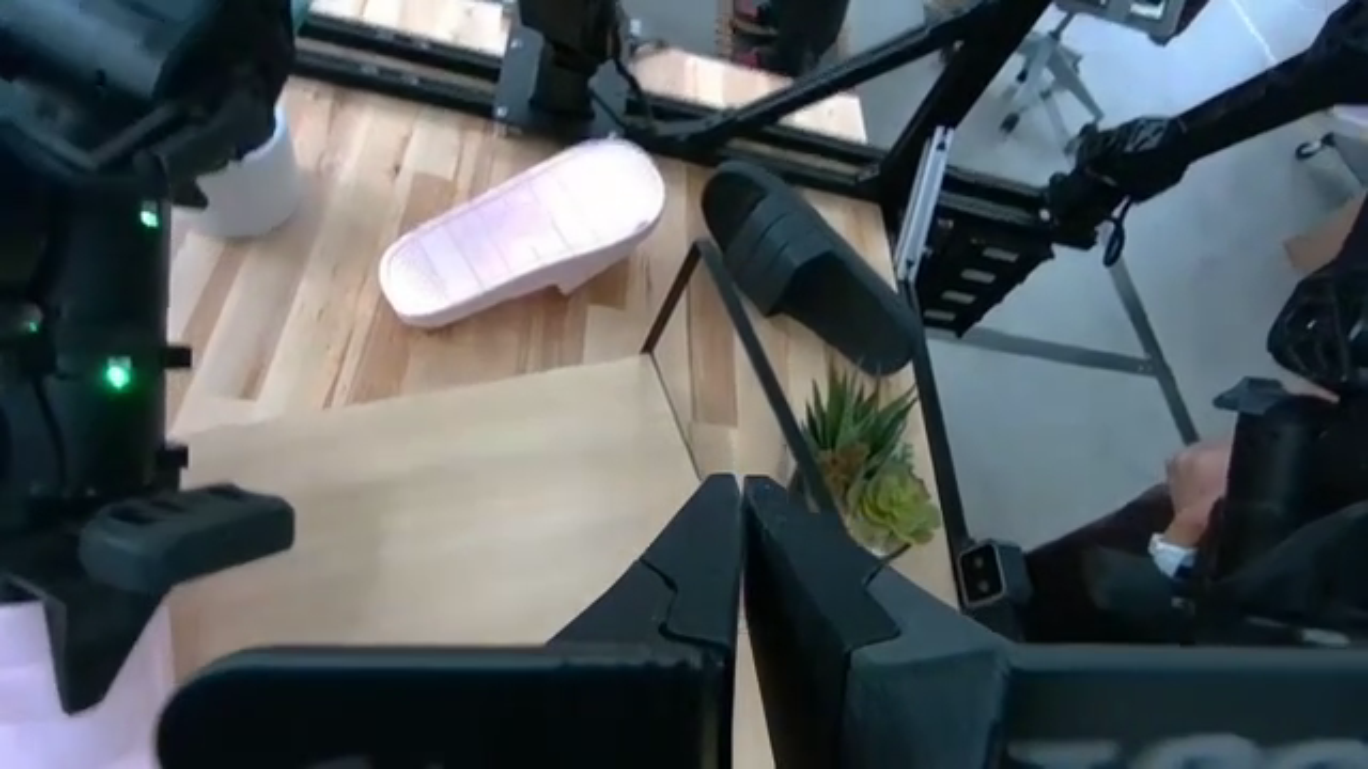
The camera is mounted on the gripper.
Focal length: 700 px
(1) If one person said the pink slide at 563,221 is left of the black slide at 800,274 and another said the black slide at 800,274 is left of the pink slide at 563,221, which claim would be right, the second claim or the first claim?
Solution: the first claim
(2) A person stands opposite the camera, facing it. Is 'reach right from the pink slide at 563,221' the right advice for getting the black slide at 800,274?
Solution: no
